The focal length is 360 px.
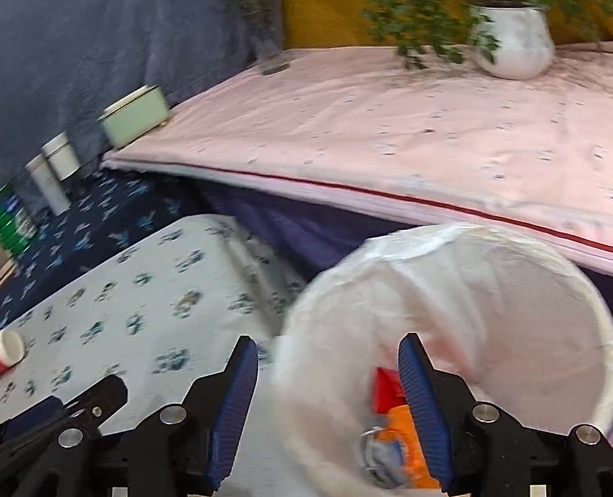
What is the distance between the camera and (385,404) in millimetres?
365

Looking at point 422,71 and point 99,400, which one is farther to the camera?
point 422,71

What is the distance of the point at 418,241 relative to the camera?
0.297 meters

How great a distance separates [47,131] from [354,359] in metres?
1.037

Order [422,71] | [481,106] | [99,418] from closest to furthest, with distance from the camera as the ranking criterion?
[99,418] < [481,106] < [422,71]

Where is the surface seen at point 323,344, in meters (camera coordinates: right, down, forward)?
(0.014, 0.081, 0.295)

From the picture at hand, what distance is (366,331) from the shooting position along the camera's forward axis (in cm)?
33.7

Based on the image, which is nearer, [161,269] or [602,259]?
[602,259]

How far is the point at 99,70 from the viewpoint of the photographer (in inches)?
33.38

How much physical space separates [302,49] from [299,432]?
1.222 meters

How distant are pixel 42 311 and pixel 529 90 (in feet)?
2.798

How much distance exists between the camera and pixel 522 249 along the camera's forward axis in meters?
0.263

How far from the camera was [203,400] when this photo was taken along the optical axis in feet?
0.275

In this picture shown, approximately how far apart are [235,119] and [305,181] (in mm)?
381

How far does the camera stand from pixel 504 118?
1.327ft

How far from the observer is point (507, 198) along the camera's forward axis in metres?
0.278

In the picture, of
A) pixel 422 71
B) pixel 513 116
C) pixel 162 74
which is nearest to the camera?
pixel 513 116

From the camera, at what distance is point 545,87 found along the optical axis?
18.00 inches

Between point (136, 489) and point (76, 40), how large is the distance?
3.765 ft

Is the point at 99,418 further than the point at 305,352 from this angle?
No

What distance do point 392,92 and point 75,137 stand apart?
2.951 ft

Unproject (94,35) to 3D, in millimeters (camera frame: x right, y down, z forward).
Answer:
(-630, -624, 786)

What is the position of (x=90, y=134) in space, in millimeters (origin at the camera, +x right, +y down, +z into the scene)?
(-659, -348, 916)
